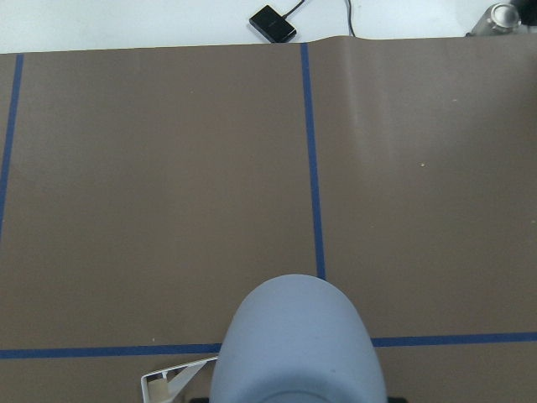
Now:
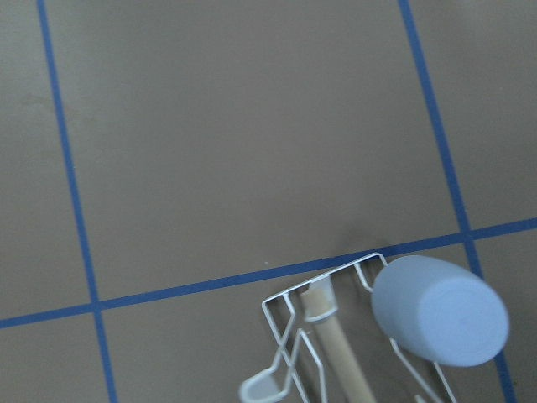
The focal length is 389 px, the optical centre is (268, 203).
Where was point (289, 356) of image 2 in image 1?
out of view
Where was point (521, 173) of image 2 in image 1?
[349, 296]
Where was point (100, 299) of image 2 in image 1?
out of view
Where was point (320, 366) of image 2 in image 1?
out of view
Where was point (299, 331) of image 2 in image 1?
out of view
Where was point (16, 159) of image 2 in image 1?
out of view
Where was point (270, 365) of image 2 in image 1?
out of view
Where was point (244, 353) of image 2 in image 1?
out of view
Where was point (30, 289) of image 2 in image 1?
out of view
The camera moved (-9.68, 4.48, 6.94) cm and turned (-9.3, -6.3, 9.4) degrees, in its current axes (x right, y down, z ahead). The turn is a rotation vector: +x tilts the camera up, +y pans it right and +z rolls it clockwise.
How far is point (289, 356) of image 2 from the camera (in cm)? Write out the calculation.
Match in image 1: out of view, so can't triangulate
Depth by eye ≈ 41.5 cm
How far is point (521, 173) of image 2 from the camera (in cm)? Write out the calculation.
Match in image 1: (349, 296)
Lens distortion: small
Corrected for the turn = (349, 296) rotated by (9.3, 6.3, -9.4) degrees = (402, 215)
Parallax in x = 402 − 521 = -119 px
Pixels from centre = 402 − 268 = 134 px
Depth = (focal length × move right − pixels from centre × move ahead) / parallax = (389 × (-9.68) − 134 × 6.94) / (-119) = (-3765.52 − 929.96) / (-119) = -4695.48 / (-119) = 39.5 cm
